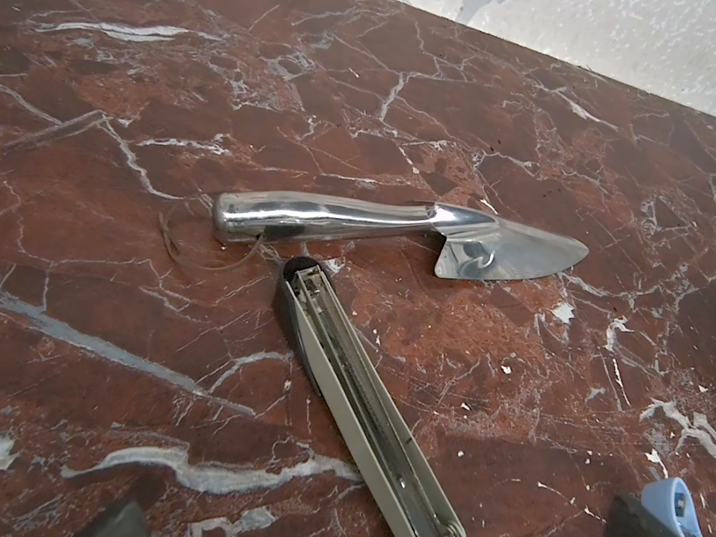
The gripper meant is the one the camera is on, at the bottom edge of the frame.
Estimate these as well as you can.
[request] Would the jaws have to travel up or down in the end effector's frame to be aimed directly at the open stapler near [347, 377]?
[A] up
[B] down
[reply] B
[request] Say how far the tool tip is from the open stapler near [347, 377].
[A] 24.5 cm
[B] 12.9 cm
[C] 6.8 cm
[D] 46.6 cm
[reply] B
